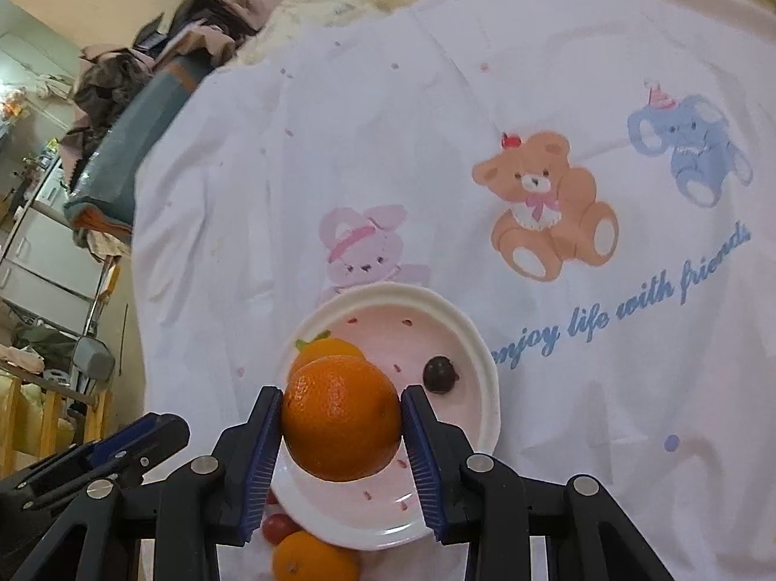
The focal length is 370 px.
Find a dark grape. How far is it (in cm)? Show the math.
Position in the image: (439, 375)
Opposite edges: (430, 358), (447, 392)
Apparent size = √((447 − 430)² + (392 − 358)²) = 38 px
Real size ≈ 2.7 cm
Distance = focal length × real size ÷ apparent size = 370 × 2.7 ÷ 38 = 26.3 cm
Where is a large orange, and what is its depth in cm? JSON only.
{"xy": [342, 418], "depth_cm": 10.2}
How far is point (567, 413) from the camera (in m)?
0.19
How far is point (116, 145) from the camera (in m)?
0.48
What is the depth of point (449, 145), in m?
0.32
